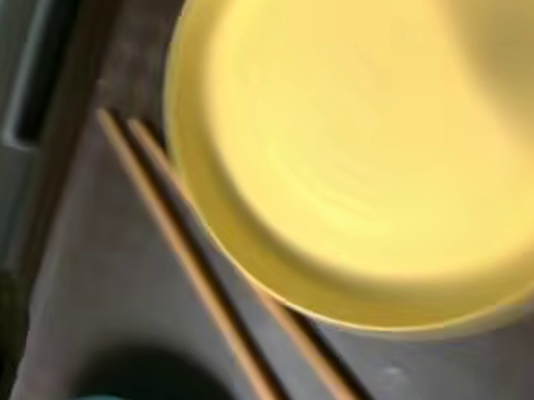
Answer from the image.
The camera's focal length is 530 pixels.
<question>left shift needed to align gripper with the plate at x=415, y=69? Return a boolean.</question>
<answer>False</answer>
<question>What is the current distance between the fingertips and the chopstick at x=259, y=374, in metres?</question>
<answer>approx 0.161 m</answer>
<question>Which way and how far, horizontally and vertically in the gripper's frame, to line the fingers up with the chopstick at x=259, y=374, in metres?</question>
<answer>Go 0.010 m left and 0.128 m down.</answer>
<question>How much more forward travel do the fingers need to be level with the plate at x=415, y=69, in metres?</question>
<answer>That'd be 0.133 m.</answer>
